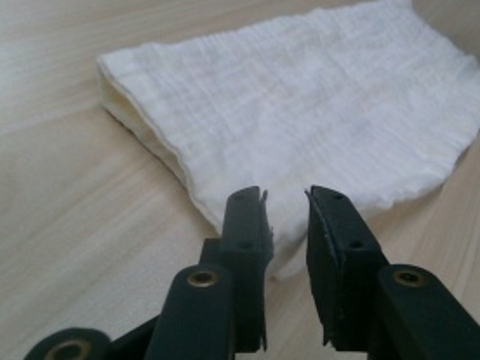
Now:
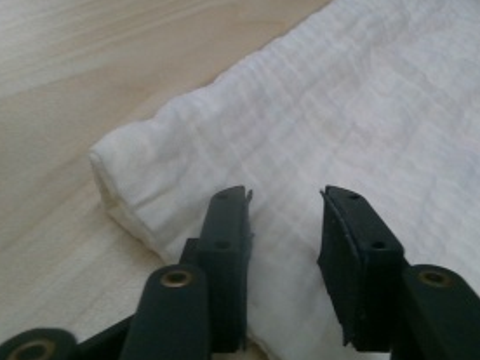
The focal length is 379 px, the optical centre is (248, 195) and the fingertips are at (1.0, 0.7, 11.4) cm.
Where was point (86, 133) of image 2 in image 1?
[93, 154]
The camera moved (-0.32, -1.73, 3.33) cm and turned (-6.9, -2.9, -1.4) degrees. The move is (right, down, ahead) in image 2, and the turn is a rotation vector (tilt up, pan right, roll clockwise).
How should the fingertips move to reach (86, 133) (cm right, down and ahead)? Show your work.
Match in image 1: (93, 154)
Lens distortion: small
Without the rotation = (93, 154) rotated by (6.9, 2.9, 1.4) degrees = (114, 105)
Parallax in x = 114 − 86 = 28 px
Pixels from centre = 114 − 248 = -134 px
Depth = (focal length × move right − pixels from centre × move ahead) / parallax = (379 × (-0.32) − (-134) × 3.33) / 28 = (-121.28 − (-446.22)) / 28 = 324.94 / 28 = 11.6 cm
Right of the camera = (x − centre x) × depth / focal length = (86 − 248) × 11.6 / 379 = -5.0 cm
Down from the camera = (y − centre y) × depth / focal length = (133 − 195) × 11.6 / 379 = -1.9 cm
Offset = (right, down, depth) − fingertips = (-5.0, -1.9, 11.6) − (1.0, 0.7, 11.4) = (-6.0, -2.6, 0.2) cm
Would the fingertips close on that exact spot? no
